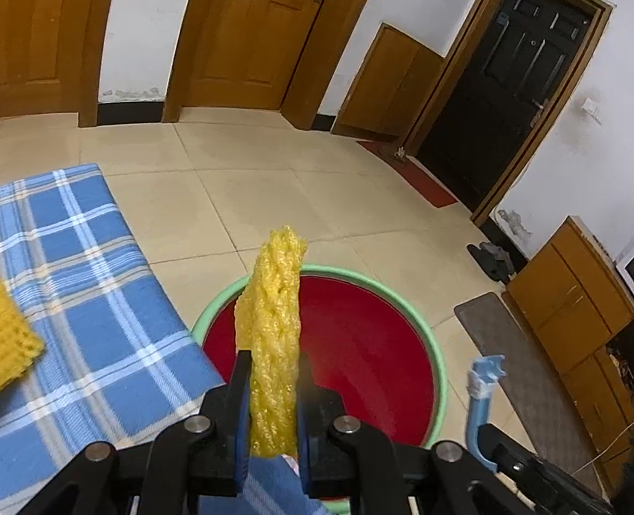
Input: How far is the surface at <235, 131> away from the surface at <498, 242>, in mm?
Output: 1856 mm.
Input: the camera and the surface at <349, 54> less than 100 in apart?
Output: Yes.
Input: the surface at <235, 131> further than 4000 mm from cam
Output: No.
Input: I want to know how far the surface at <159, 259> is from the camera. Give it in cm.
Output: 92.9 cm.
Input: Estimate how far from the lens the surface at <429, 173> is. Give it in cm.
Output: 255.5 cm.
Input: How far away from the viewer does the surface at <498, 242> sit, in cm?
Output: 207.5 cm.
